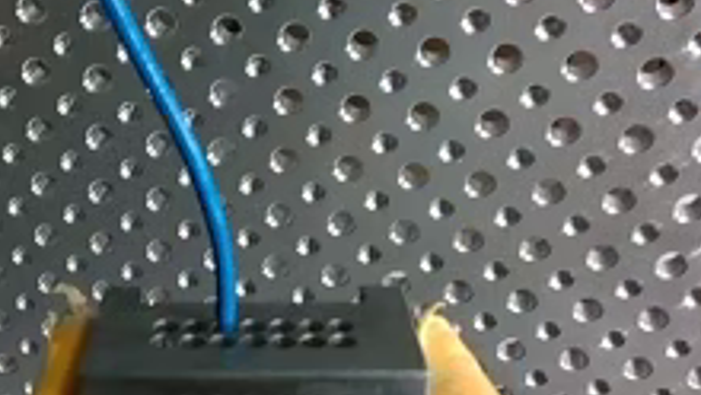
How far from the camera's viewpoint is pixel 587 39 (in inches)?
10.87

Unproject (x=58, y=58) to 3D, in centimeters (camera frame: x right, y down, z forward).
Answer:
(-9.0, -4.3, 29.0)

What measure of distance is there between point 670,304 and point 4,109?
22.0cm

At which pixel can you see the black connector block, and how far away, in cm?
(253, 367), 11.8 cm

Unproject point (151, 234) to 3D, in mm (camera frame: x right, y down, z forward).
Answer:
(-67, 12, 318)

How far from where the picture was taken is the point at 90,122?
300 millimetres

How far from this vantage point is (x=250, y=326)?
0.421 ft

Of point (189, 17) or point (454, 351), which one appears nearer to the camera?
point (454, 351)

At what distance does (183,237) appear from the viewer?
1.045 ft

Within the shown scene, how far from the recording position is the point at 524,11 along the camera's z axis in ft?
0.897

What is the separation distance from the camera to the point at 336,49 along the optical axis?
0.282 metres

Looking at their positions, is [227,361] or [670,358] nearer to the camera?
[227,361]

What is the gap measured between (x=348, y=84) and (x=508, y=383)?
0.399 feet

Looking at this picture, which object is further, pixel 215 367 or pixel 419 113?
pixel 419 113

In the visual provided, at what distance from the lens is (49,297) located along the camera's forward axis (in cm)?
33.5

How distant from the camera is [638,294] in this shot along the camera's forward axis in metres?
0.315

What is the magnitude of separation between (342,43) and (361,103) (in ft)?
0.071

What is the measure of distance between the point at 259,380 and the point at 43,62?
0.204 metres
